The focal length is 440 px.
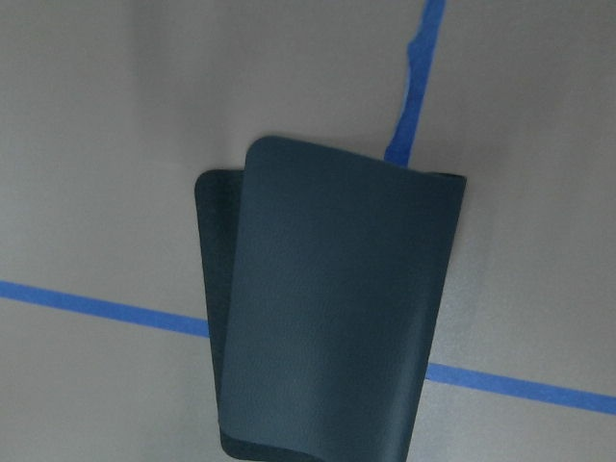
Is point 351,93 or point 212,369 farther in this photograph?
point 212,369

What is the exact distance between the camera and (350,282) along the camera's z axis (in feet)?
0.630

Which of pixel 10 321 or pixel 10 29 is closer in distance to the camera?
pixel 10 29

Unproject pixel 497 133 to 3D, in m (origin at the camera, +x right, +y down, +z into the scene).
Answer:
(0.073, -0.037, 0.171)

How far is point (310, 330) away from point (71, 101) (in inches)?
5.65

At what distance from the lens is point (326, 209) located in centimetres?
18.3

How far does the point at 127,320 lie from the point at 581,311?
0.214m

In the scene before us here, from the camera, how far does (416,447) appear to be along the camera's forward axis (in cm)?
23.0

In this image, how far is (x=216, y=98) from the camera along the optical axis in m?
0.180

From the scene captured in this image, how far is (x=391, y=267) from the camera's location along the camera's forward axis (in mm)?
187

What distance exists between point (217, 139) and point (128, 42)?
50mm

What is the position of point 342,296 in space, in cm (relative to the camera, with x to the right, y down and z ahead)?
(1.5, 3.0, 19.5)

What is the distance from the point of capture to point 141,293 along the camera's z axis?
21.9cm

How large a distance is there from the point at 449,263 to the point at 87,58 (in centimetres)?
17.4

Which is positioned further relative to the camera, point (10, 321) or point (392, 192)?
point (10, 321)

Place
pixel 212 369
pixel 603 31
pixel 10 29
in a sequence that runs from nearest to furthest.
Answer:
pixel 603 31, pixel 10 29, pixel 212 369

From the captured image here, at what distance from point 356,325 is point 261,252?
54mm

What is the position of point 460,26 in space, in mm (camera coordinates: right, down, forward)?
(55, -73, 160)

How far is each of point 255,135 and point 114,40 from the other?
67 mm

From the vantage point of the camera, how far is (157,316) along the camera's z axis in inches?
8.73

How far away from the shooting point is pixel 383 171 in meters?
0.174

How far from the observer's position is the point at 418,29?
0.533ft

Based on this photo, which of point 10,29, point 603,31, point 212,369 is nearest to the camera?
point 603,31
